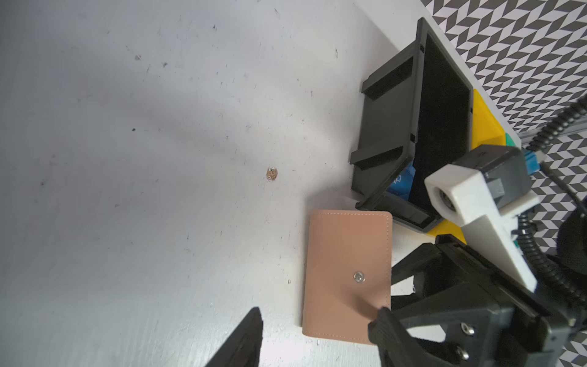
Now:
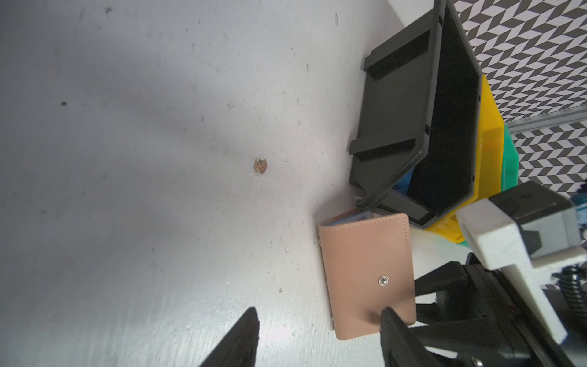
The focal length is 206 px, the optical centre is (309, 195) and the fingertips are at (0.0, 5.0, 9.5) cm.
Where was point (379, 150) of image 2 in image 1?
[375, 159]
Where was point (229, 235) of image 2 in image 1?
[245, 230]
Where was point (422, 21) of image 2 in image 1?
[407, 50]
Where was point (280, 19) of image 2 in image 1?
[288, 57]
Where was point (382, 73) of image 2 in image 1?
[378, 94]
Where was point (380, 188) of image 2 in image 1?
[375, 191]
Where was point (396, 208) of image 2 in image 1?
[393, 210]
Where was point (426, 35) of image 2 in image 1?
[410, 61]
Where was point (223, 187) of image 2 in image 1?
[242, 191]
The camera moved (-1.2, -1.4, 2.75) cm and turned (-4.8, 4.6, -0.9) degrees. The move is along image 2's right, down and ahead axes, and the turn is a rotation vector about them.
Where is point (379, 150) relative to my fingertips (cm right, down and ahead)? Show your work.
Match in image 1: (375, 159)
Lens distortion: small
Without the rotation = (375, 159) rotated by (4.8, -4.6, 0.9) degrees = (359, 143)
Shift in x = 359 - 379 = -20 px
Pixels from centre = 359 - 309 = 50 px
Depth = (focal length × move right - pixels from centre × move ahead) / shift = (206 × (-1.2) - 50 × 2.75) / (-20) = (-247.2 - 137.5) / (-20) = -384.7 / (-20) = 19.2 cm
Right of the camera ≈ 6.5 cm
Down from the camera ≈ -4.0 cm
Offset = (right, down, depth) - fingertips = (6.5, -4.0, 19.2) - (0.0, 5.0, 9.5) = (6.5, -9.0, 9.7) cm
Between the fingers? no
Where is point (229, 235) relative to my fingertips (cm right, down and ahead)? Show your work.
Match in image 1: (245, 230)
Lens distortion: small
Without the rotation = (245, 230) rotated by (4.8, -4.6, 0.9) degrees = (227, 212)
Shift in y = 212 - 235 = -23 px
Pixels from centre = 212 - 195 = 17 px
Depth = (focal length × move down - pixels from centre × move ahead) / shift = (206 × (-1.4) - 17 × 2.75) / (-23) = (-288.4 - 46.75) / (-23) = -335.15 / (-23) = 14.6 cm
Right of the camera = (x - centre x) × depth / focal length = (229 - 309) × 14.6 / 206 = -5.7 cm
Down from the camera = (y - centre y) × depth / focal length = (235 - 195) × 14.6 / 206 = 2.8 cm
Offset = (right, down, depth) - fingertips = (-5.7, 2.8, 14.6) - (0.0, 5.0, 9.5) = (-5.7, -2.2, 5.1) cm
Between the fingers? no
